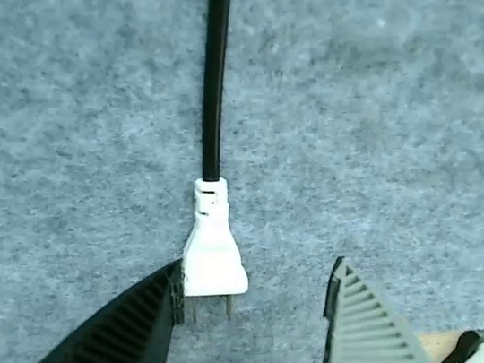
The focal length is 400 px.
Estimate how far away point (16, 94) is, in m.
0.11
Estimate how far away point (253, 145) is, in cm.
12.3
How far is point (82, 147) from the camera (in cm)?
11.8
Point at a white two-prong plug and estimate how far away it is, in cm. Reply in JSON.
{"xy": [214, 255], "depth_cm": 13.2}
